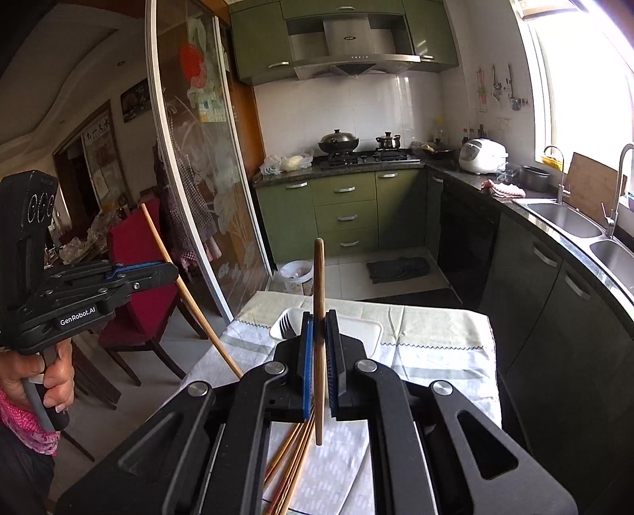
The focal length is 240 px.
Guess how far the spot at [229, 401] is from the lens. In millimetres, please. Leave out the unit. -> 69
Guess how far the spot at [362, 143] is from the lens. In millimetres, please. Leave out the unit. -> 1982
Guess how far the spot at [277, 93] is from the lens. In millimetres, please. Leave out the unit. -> 1780
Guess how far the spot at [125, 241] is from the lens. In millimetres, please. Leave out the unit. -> 775
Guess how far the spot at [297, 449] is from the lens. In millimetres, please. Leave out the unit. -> 294
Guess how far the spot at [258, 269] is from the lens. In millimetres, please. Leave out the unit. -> 1731
